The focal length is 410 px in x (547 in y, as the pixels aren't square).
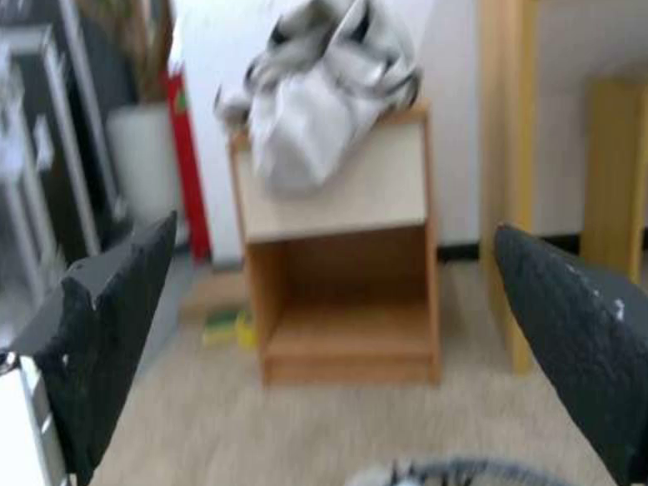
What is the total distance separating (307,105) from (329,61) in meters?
0.074

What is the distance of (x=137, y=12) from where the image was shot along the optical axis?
1720 mm

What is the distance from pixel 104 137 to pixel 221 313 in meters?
1.045

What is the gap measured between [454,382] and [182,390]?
2.075 feet

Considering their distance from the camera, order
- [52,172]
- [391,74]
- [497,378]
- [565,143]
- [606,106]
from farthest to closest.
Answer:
[52,172], [565,143], [606,106], [497,378], [391,74]

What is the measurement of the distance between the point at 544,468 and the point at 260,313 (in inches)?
23.01

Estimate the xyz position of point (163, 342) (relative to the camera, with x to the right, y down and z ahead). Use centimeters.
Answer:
(-47.3, 22.0, 117.5)

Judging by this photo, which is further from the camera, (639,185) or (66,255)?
(66,255)

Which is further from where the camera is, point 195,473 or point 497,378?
point 497,378

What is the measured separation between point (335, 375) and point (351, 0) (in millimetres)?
591

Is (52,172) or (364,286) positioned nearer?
(364,286)

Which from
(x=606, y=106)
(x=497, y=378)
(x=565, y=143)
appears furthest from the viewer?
(x=565, y=143)

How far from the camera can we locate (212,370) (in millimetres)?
1027

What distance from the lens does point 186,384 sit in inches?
39.21

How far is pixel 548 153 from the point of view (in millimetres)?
1207

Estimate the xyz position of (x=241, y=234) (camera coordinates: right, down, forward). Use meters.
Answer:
(-0.178, -0.014, 0.860)

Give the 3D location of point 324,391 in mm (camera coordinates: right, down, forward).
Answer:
(0, 250, 915)

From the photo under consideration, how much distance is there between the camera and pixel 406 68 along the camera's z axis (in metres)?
0.733

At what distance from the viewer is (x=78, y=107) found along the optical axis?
1.764 m

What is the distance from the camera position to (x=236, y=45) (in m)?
1.306

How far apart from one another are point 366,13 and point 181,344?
0.827 metres

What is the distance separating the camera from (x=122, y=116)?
1547 millimetres

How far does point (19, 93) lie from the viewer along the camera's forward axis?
4.216ft
